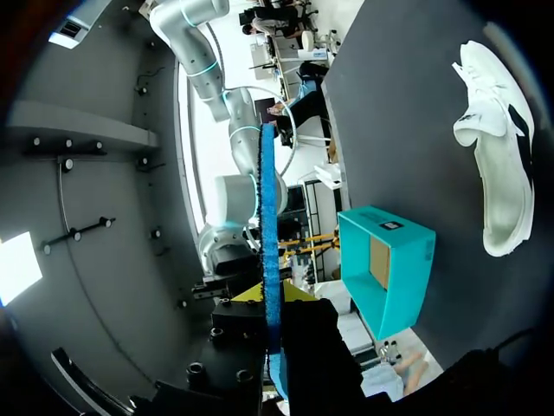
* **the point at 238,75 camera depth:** 8.7 ft
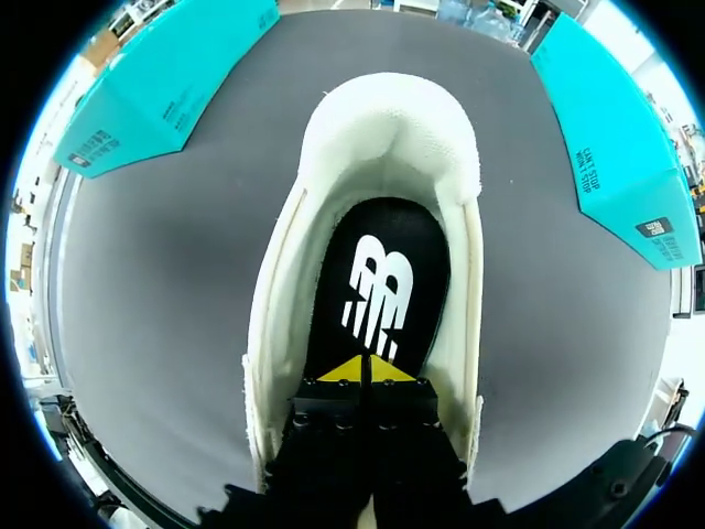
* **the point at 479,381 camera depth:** 0.5 ft
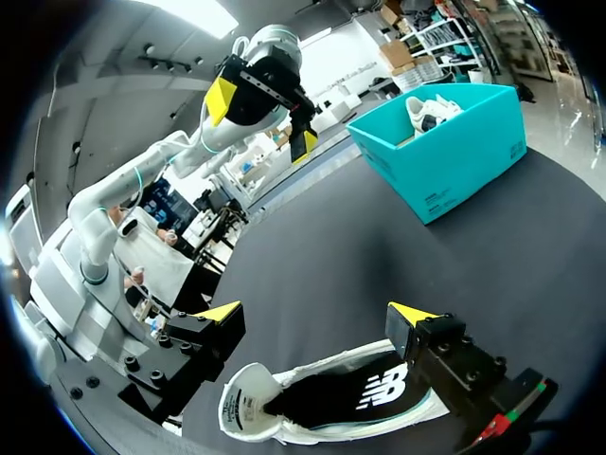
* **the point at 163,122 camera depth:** 10.6 ft
